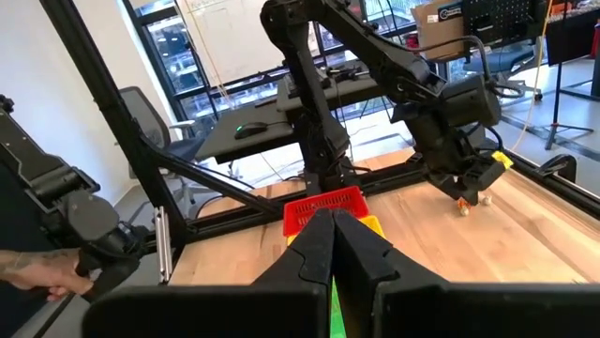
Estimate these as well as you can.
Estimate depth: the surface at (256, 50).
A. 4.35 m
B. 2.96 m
B

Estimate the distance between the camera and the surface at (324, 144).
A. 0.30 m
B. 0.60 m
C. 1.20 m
B

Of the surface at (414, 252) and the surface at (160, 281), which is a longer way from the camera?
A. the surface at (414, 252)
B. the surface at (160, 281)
B

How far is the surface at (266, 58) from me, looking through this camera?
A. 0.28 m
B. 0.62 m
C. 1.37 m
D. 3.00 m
D

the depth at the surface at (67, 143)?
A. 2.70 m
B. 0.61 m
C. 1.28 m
A

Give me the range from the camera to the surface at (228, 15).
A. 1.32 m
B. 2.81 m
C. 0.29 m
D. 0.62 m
B

